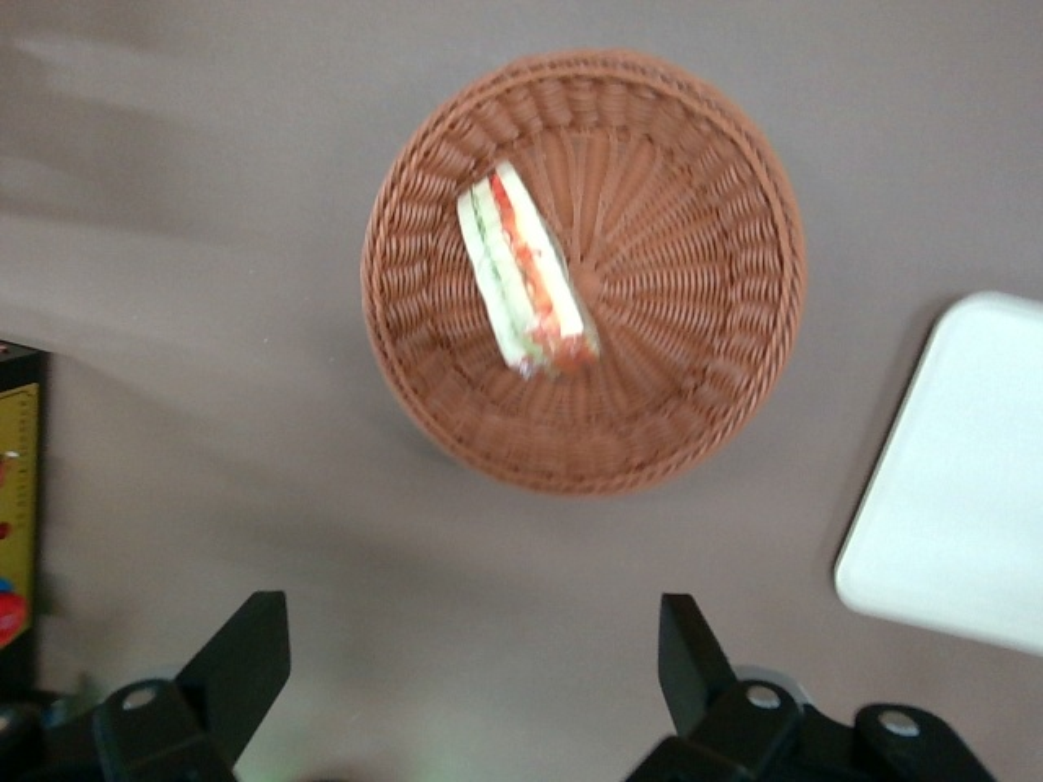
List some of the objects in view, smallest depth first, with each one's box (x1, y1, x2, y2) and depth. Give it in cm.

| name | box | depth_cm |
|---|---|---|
| wrapped sandwich | [458, 163, 600, 378] | 35.6 |
| brown wicker basket | [362, 51, 805, 495] | 44.1 |
| black and yellow box | [0, 340, 46, 701] | 48.2 |
| white plastic tray | [836, 293, 1043, 653] | 51.0 |

